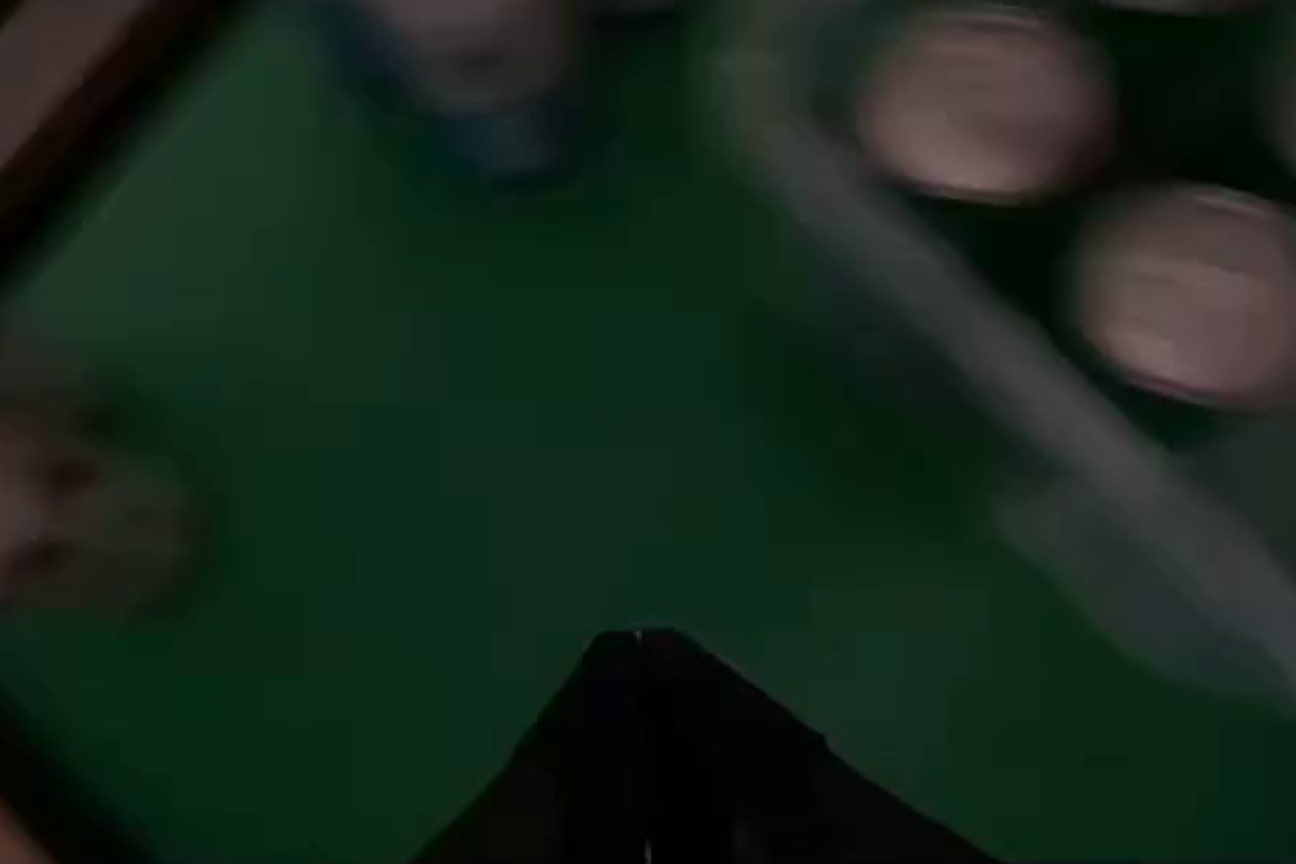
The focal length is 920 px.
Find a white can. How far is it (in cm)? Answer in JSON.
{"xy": [981, 123], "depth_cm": 24.0}
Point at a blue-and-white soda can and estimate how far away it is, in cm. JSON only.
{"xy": [484, 46], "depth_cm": 28.6}
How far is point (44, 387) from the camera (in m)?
0.360
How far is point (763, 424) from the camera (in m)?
0.364
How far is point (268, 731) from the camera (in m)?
0.376
